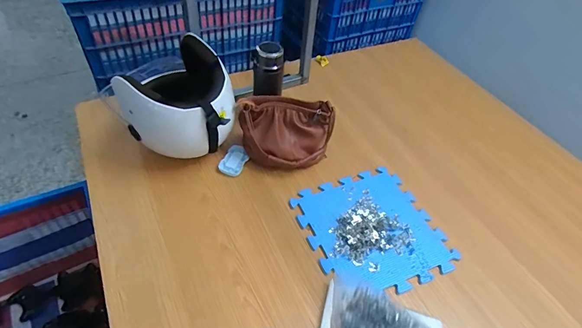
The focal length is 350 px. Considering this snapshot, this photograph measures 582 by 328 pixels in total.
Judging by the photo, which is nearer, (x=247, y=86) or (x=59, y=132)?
(x=247, y=86)

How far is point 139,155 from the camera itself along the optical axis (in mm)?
786

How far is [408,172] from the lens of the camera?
3.148 feet

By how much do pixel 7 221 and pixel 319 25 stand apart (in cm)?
137.4

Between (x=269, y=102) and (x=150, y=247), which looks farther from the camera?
(x=269, y=102)

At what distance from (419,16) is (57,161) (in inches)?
74.92

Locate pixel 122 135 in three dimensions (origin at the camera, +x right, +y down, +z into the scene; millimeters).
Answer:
(-381, -64, 782)

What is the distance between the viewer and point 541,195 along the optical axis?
0.896m

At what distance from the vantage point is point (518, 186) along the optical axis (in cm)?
91.3

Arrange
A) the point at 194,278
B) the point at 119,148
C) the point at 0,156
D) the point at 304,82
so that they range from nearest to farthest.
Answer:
the point at 194,278 < the point at 119,148 < the point at 304,82 < the point at 0,156

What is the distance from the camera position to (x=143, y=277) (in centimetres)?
63.5

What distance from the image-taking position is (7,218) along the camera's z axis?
1031 millimetres

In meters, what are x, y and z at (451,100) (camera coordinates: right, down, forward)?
(0.494, -0.196, 1.067)

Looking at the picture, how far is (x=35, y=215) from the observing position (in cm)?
107.3

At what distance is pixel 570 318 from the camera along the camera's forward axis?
30.28 inches

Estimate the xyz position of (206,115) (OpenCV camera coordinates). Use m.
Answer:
(-0.167, -0.095, 0.684)

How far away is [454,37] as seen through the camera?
1.755 m

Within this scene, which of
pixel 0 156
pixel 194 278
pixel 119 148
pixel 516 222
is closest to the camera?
pixel 194 278

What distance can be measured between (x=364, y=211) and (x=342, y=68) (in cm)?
57.0

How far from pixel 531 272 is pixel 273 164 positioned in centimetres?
67.2

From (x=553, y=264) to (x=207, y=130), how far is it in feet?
2.815

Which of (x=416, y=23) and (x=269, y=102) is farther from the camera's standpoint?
(x=416, y=23)

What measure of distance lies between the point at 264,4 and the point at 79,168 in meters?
1.133
